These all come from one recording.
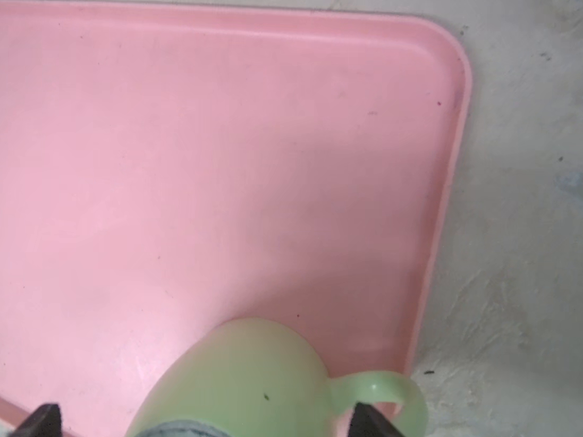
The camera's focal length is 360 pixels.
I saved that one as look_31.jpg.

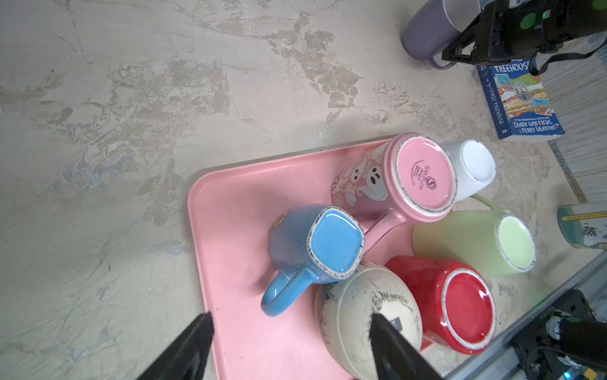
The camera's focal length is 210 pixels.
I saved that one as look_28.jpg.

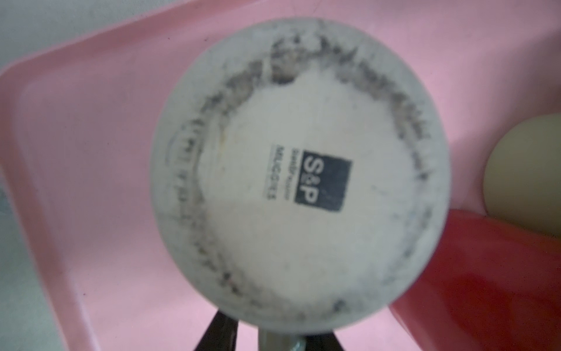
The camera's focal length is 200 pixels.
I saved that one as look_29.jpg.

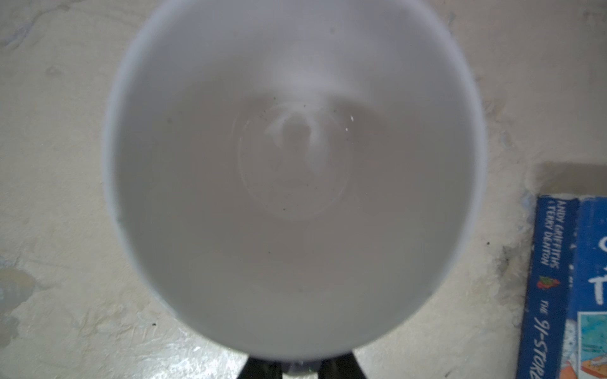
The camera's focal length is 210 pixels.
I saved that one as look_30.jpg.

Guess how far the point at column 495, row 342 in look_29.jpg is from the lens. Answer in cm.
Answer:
about 7.4 cm
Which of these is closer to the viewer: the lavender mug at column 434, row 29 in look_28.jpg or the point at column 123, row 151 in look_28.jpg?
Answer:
the point at column 123, row 151 in look_28.jpg
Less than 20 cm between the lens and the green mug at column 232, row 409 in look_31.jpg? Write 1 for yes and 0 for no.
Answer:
1
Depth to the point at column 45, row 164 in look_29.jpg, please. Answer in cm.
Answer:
about 12.9 cm
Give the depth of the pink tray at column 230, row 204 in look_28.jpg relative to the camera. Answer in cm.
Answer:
about 26.2 cm
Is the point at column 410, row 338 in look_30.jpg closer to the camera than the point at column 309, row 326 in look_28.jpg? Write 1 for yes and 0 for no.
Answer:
1
